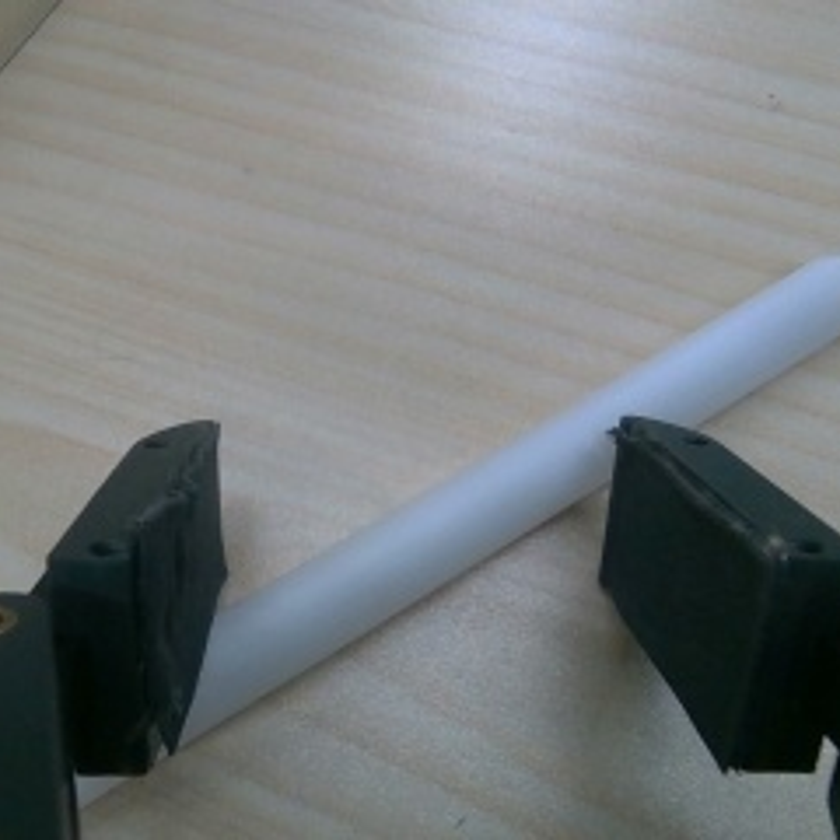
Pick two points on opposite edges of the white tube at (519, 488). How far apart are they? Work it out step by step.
Actual span ~ 1.2 cm
Endpoints: (497, 451), (541, 523)
Apparent span = sqrt((541 - 497)**2 + (523 - 451)**2) = 84 px
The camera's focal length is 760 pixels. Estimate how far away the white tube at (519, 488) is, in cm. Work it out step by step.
Depth = focal length * actual span / apparent span = 760 * 1.2 / 84 = 10.9 cm
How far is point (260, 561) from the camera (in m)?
0.110
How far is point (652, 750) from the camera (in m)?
0.099
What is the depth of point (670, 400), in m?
0.099
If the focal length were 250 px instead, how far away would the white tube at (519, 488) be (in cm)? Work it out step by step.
Depth = focal length * actual span / apparent span = 250 * 1.2 / 84 = 3.6 cm
